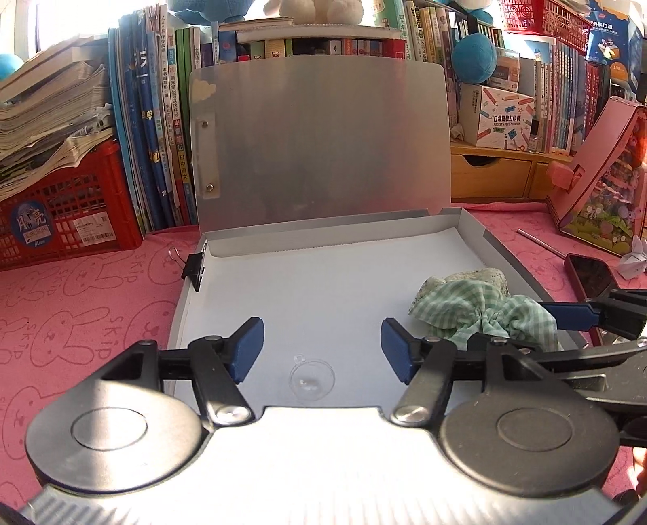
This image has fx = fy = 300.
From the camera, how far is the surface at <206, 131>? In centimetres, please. The distance from the camera to the surface at <206, 131> is 30.7 centimetres.
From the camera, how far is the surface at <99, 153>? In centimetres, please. The distance from the camera to the surface at <99, 153> is 26.3 centimetres.
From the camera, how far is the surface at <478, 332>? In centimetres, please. The distance from the camera to the surface at <478, 332> is 17.4 centimetres.
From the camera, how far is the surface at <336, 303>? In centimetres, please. The distance from the camera to the surface at <336, 303> is 25.9 centimetres.
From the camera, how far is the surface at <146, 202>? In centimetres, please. The distance from the camera to the surface at <146, 202> is 34.0 centimetres.
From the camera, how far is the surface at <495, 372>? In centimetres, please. The distance from the camera to the surface at <495, 372> is 7.1 centimetres.
